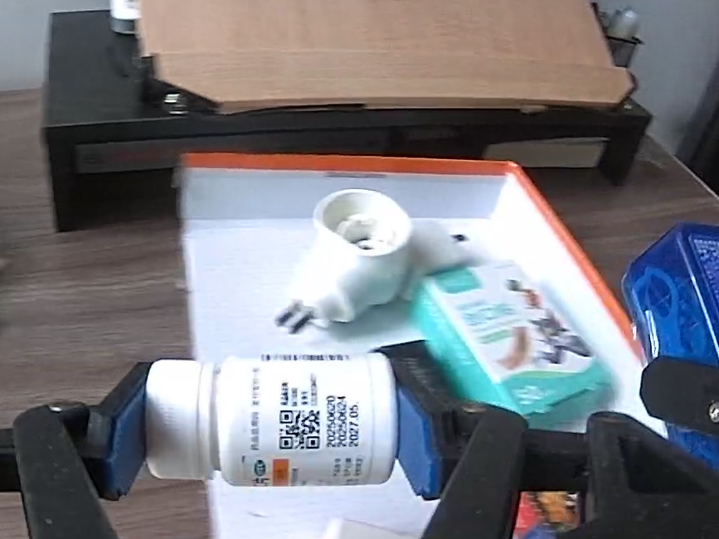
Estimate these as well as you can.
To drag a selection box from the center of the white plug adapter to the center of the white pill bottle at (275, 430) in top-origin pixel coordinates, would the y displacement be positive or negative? positive
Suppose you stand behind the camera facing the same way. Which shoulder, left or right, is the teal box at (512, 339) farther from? left
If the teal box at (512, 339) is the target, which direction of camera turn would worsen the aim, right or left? left
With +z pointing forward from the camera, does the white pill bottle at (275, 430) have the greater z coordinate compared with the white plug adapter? no
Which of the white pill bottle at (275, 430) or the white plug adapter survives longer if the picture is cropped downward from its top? the white pill bottle
